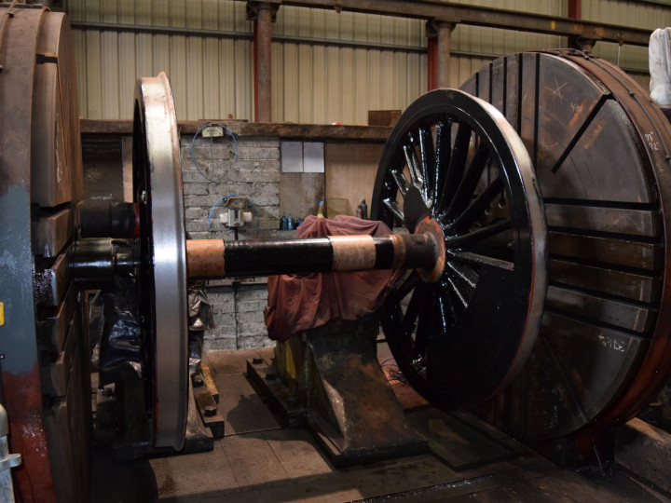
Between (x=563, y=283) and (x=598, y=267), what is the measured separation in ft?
0.68

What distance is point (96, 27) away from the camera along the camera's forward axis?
6.60 meters

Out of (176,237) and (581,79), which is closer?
(176,237)

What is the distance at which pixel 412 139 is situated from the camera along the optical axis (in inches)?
122

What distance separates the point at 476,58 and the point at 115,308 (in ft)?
22.5

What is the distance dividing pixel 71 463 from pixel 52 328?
0.41 meters

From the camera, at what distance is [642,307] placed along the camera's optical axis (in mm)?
2199

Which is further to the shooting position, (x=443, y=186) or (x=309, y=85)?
(x=309, y=85)

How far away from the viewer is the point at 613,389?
7.59ft

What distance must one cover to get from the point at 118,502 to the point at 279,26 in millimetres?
6046

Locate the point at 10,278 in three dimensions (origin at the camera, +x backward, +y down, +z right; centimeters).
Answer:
(-153, 7, -83)

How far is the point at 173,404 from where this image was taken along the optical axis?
1.78 meters

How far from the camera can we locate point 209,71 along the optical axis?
704cm

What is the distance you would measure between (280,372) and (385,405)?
980mm

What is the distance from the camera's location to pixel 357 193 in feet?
19.8

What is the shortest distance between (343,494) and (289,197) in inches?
142

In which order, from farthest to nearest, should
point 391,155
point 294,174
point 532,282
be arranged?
1. point 294,174
2. point 391,155
3. point 532,282

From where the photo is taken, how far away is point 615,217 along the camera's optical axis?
90.1 inches

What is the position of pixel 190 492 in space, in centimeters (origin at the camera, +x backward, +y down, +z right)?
(-254, 102, -61)

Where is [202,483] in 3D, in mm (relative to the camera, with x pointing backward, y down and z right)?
(-2607, 1013, -579)

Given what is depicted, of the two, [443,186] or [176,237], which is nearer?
[176,237]

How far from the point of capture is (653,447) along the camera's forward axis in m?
2.54

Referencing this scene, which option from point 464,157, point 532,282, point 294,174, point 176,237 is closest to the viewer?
point 176,237
